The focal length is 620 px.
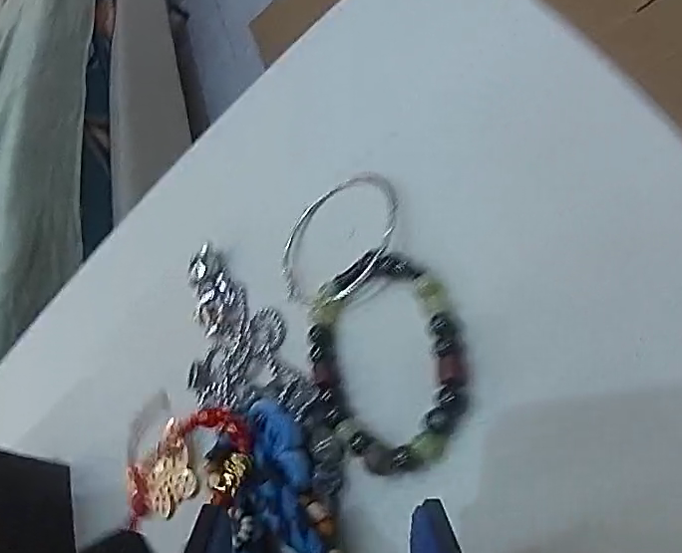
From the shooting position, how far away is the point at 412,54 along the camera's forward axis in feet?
0.758

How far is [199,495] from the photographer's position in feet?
0.722

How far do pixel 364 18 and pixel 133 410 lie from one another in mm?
208

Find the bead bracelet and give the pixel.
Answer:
(399, 365)

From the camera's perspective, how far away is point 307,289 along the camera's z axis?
0.727 ft

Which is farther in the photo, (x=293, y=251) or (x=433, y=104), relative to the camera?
(x=293, y=251)

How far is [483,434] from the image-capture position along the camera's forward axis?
158mm

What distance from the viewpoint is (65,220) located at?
648mm

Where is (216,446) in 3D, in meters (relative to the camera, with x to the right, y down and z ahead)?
(-0.043, 0.059, 0.206)

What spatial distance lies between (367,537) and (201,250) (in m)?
0.145

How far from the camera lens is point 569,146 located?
17.1cm

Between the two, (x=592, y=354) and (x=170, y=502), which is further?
(x=170, y=502)

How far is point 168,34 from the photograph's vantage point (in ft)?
4.309

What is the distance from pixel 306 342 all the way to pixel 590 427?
0.347 ft

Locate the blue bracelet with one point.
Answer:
[289,524]

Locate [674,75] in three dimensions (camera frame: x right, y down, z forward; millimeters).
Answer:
(396, -252, 630)

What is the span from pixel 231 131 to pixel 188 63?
1245 mm

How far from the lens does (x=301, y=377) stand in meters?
0.209

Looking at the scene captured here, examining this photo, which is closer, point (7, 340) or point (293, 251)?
point (293, 251)
